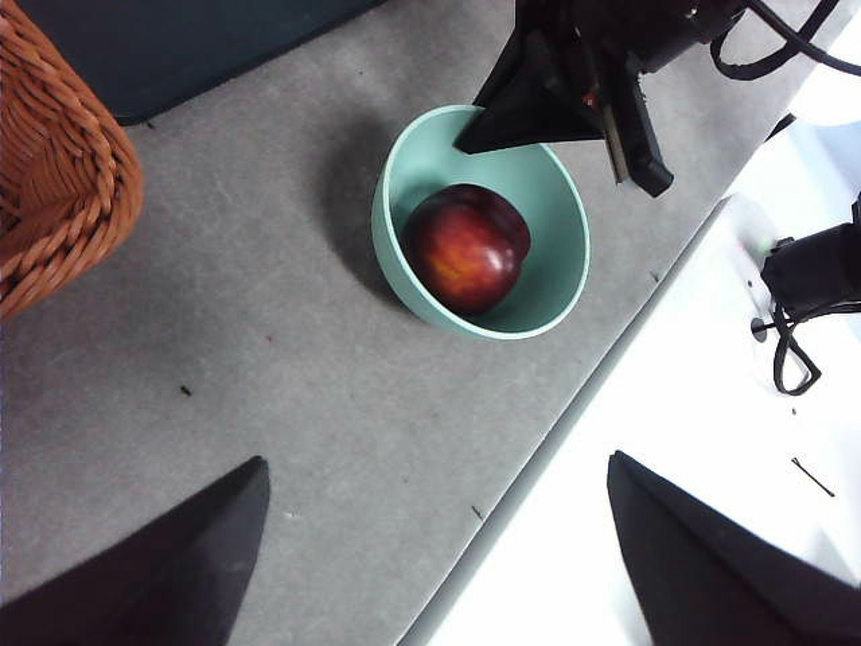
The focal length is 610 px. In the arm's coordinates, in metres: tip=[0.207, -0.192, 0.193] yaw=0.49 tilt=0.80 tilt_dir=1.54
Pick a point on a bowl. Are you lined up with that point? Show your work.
Bowl: at (425, 162)
Spot straight below the gripper: (265, 501)
Error right in the image ~ 0.065 m
Error up in the image ~ 0.174 m
Image right, in the arm's axes = (cos(yaw), sin(yaw)) = (cos(0.49), sin(0.49)) = (0.882, 0.471)
Image up, in the arm's axes = (-sin(yaw), cos(yaw)) = (-0.471, 0.882)
Move = error right * image right + error up * image up = 0.065 * (0.882, 0.471) + 0.174 * (-0.471, 0.882) = (-0.025, 0.184) m
Goal = tip + move = (0.207, -0.192) + (-0.025, 0.184) = (0.182, -0.008) m
Distance to move = sqrt((-0.025)**2 + 0.184**2) = 0.186 m
Lined up (within 0.02 m)? 0.186 >= 0.02, so no
